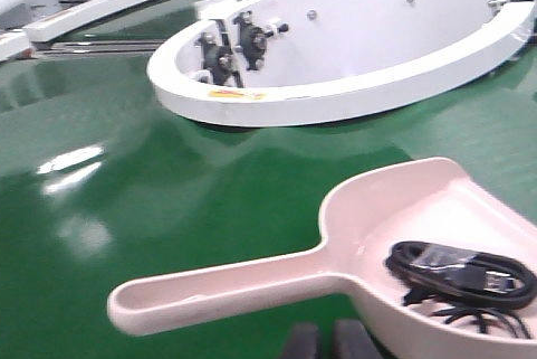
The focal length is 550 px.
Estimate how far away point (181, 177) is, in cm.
58.5
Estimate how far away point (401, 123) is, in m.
0.589
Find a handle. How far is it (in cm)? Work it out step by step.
Location: (170, 301)
Edges: (109, 313), (330, 269)
Span in pixels = sqrt((330 - 109)**2 + (313 - 269)**2) = 225 px
Real span ~ 12.1 cm
Distance from the camera = focal length * real span / span in pixels = 550 * 12.1 / 225 = 29.6 cm
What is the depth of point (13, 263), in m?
0.506
